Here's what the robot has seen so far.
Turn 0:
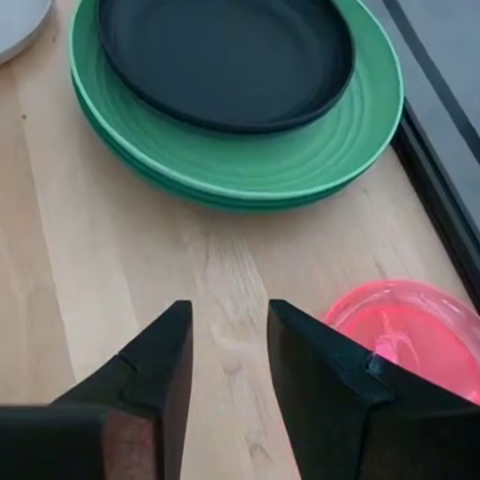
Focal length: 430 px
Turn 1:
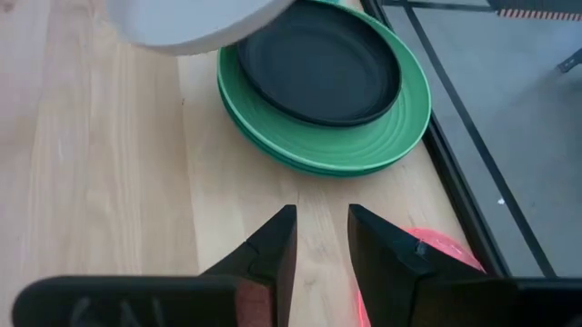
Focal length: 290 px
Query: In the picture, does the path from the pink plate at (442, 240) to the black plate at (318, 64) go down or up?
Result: Up.
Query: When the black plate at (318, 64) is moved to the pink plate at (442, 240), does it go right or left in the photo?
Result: Right.
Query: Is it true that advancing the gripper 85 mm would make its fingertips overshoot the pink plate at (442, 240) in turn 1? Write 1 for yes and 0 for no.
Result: 0
